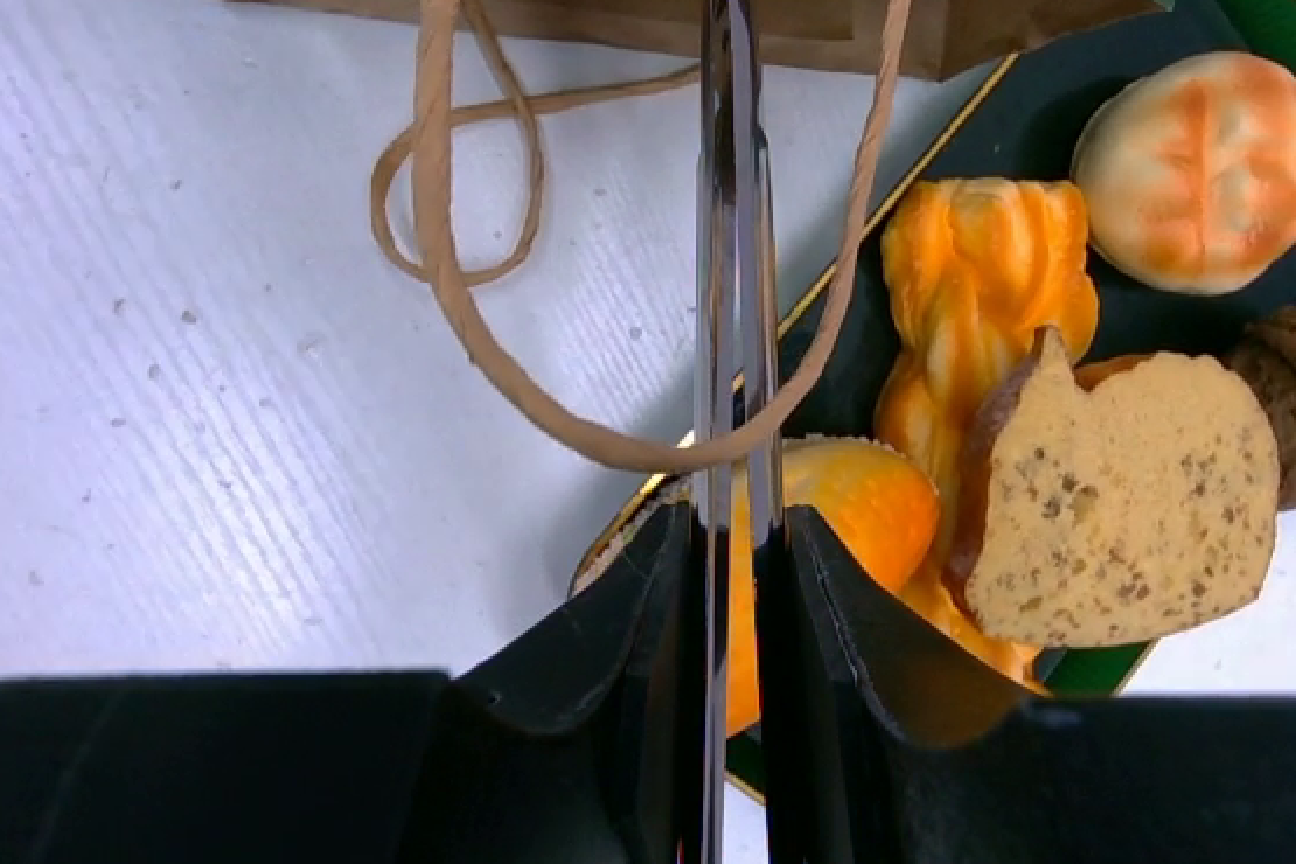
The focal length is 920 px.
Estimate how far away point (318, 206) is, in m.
0.239
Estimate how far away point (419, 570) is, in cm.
25.9
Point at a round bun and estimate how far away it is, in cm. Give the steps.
Location: (1201, 176)
Edge pixels: (1134, 84), (1271, 261)
Size in pixels = sqrt((1271 - 1134)**2 + (261 - 84)**2) = 224 px
Actual size ~ 7.0 cm
Distance = focal length * actual size / size in pixels = 920 * 7.0 / 224 = 28.8 cm
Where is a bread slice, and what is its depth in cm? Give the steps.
Location: (1117, 503)
Edge pixels: (1094, 645), (1144, 358)
Size in pixels = sqrt((1144 - 1094)**2 + (645 - 358)**2) = 291 px
Actual size ~ 8.4 cm
Distance = focal length * actual size / size in pixels = 920 * 8.4 / 291 = 26.6 cm
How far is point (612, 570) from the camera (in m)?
0.111
